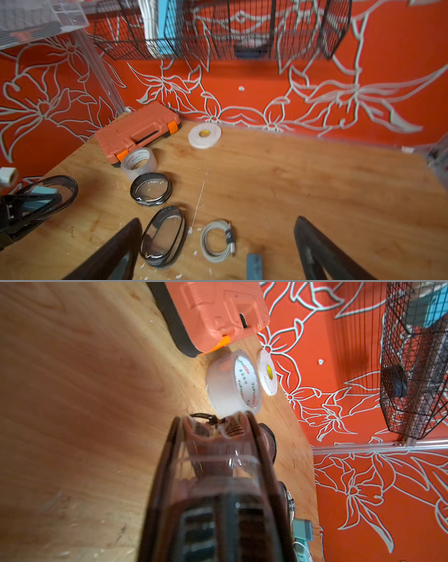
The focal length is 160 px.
### Find the distance between the point at (266, 373) and the camera. Give it in cm. Roughly is fine.
41cm

### Tell me: the point at (382, 425) or the point at (231, 358), which is nearer the camera?
The point at (231, 358)

### The point at (155, 377) — depth? Give it in cm. Roughly is fine.
16cm

### Check which of the point at (190, 389) and the point at (102, 321) is farther from the camera.
The point at (190, 389)

